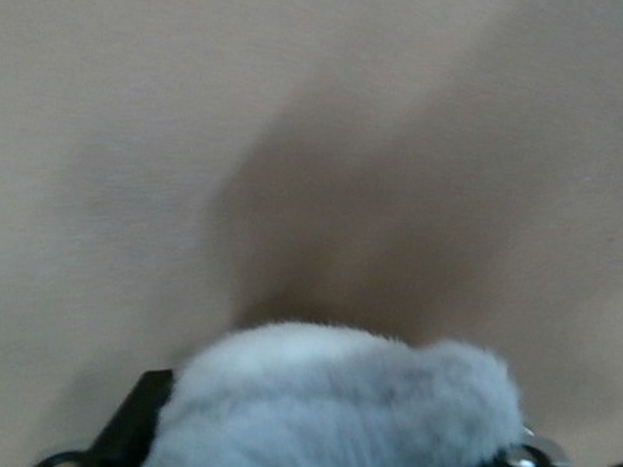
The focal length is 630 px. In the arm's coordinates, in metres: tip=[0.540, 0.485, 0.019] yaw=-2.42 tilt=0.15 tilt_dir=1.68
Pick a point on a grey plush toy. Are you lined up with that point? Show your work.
Grey plush toy: pixel (308, 436)
Spot straight below the gripper: (314, 367)
Error right in the image ≈ 0.007 m
Error up in the image ≈ 0.018 m (measured parallel to the ground, though from here the point appears below the landing spot)
Image right, in the arm's axes = (cos(yaw), sin(yaw)) = (cos(-2.42), sin(-2.42)) = (-0.751, -0.661)
Image up, in the arm's axes = (-sin(yaw), cos(yaw)) = (0.661, -0.751)
Move = error right × image right + error up × image up = 0.007 × (-0.751, -0.661) + 0.018 × (0.661, -0.751) = (0.007, -0.018) m
Goal = tip + move = (0.540, 0.485) + (0.007, -0.018) = (0.547, 0.467) m
Distance to move = √(0.007² + (-0.018)²) = 0.019 m
Lined up (within 0.02 m)? 0.019 < 0.02, so yes
